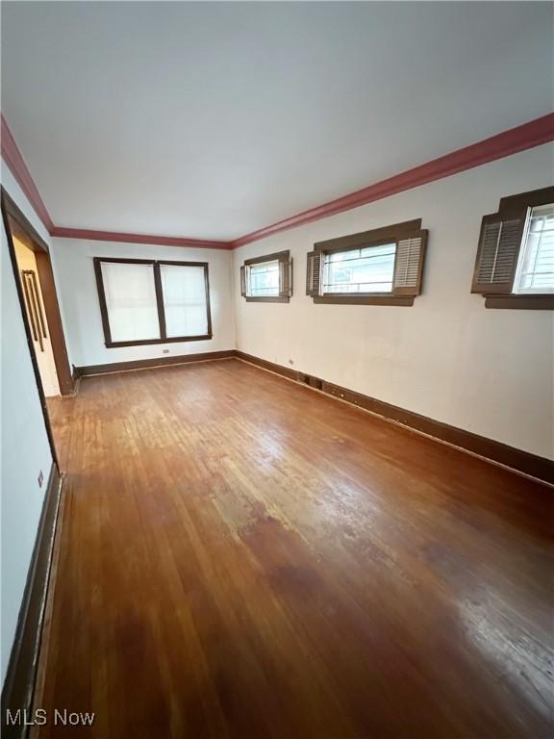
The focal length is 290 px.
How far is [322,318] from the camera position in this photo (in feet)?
13.5

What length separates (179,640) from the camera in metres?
1.24

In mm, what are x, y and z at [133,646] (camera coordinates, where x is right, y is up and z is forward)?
(-609, -1170, 1218)

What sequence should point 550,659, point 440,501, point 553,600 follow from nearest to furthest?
point 550,659
point 553,600
point 440,501

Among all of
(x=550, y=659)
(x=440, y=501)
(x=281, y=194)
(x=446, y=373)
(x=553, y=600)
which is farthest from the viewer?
(x=281, y=194)

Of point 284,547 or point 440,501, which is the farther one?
point 440,501

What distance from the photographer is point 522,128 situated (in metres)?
2.02

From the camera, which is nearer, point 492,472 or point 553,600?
point 553,600

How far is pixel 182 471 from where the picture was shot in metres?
2.44

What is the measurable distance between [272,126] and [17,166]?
209 centimetres

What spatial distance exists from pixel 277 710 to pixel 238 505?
1087mm

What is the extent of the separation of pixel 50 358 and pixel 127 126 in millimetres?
3470

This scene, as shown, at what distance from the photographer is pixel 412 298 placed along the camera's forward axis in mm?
2943

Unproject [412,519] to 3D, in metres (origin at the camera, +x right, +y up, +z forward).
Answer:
(0.90, -1.00, 1.92)

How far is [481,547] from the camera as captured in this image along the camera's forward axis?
1.70m

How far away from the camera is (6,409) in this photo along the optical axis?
4.55ft

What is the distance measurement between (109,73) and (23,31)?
35cm

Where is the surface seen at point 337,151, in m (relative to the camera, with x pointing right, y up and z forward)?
(0.49, 1.78, 2.35)

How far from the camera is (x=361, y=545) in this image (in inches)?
67.9

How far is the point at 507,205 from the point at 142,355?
583 centimetres

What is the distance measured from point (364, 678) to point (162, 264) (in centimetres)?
615

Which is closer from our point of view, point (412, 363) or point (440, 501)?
point (440, 501)

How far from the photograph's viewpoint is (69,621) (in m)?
1.32
